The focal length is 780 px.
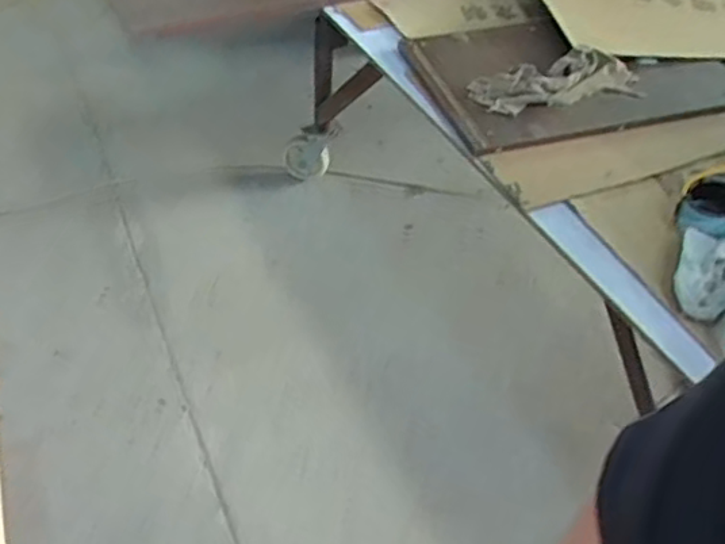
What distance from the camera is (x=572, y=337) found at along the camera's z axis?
5.906 feet

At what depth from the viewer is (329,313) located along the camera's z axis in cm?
179.8

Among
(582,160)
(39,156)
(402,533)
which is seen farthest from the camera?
(39,156)

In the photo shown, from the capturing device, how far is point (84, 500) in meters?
1.368

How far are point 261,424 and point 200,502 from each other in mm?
204

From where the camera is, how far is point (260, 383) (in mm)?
1650

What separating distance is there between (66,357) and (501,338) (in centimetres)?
97.3

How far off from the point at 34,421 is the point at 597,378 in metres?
1.202

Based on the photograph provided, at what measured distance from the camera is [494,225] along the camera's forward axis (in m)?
2.010

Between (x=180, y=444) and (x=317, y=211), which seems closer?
(x=180, y=444)

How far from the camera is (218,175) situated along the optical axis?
6.648 ft

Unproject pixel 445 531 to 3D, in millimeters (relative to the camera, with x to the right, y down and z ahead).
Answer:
(154, 478, 1434)

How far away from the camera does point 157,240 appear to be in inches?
75.17

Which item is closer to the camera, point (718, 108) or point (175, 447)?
point (718, 108)

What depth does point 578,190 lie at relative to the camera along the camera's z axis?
1.220 m

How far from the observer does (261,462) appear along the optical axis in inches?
60.58

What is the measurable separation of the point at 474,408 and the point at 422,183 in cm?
73.6

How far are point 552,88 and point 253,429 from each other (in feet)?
2.872

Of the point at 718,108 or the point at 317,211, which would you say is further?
the point at 317,211

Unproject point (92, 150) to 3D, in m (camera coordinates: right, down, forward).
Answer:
(-0.679, -0.305, 1.955)

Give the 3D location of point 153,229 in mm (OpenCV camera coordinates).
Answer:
(-515, -105, 1915)

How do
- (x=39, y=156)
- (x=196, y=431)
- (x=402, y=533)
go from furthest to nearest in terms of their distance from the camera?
(x=39, y=156) > (x=196, y=431) > (x=402, y=533)

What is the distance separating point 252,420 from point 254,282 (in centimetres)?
35.9
